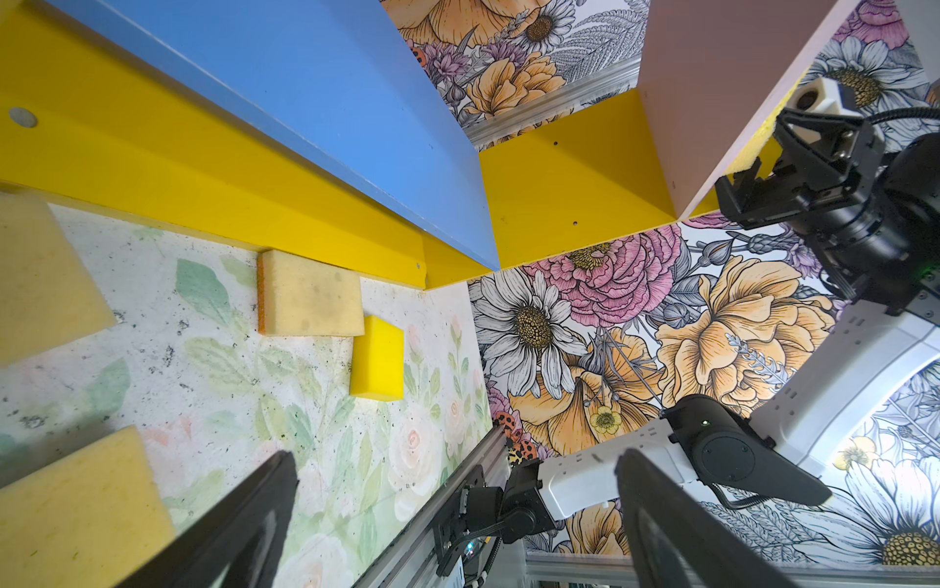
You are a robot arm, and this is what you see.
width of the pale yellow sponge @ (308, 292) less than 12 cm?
yes
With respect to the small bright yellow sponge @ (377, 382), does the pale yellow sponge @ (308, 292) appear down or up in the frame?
up
